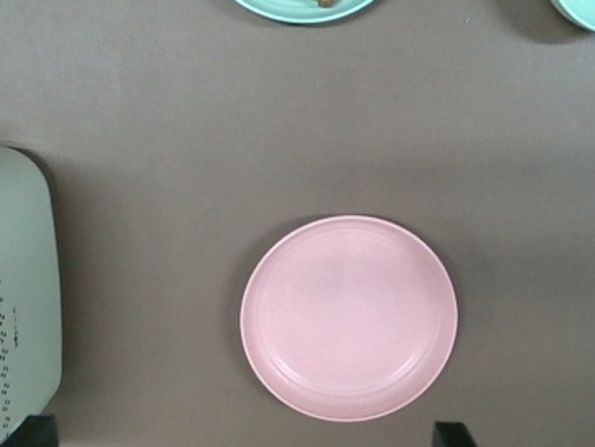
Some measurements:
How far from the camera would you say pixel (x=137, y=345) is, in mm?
604

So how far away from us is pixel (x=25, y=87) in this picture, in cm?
55.2

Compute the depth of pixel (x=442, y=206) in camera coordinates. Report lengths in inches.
23.2

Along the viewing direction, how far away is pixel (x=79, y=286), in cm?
59.0

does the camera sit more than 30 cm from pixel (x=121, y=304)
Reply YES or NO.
YES

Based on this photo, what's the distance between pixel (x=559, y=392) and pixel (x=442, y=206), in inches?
8.9

